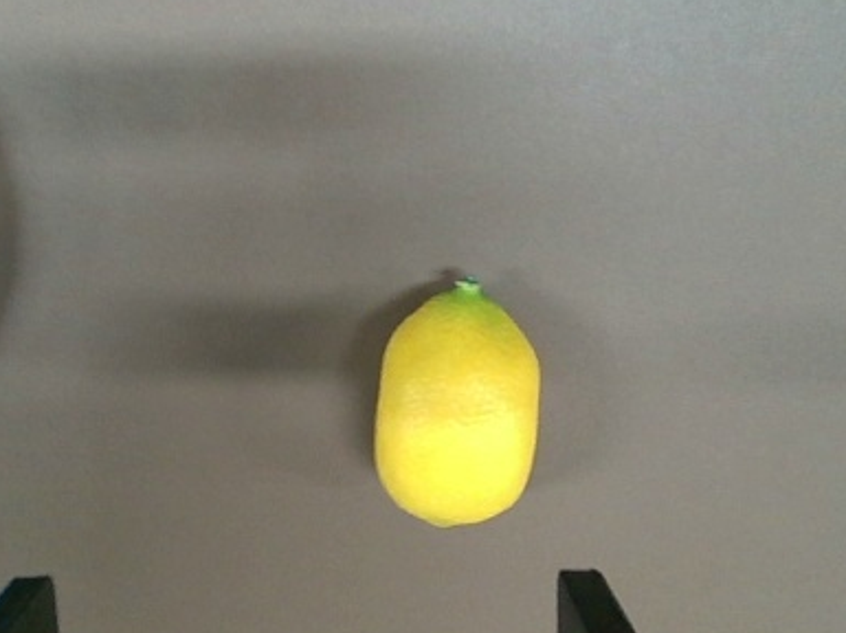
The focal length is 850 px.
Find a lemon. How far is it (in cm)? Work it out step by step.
Pixel: (458, 407)
Endpoints: (442, 527), (474, 283)
Size in pixels = sqrt((474 - 442)^2 + (527 - 283)^2) = 246 px
Actual size ≈ 8.9 cm
Distance from the camera = focal length * actual size / size in pixels = 850 * 8.9 / 246 = 30.8 cm
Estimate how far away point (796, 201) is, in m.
0.312
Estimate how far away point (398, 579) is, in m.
0.371
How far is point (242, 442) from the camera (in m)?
0.359
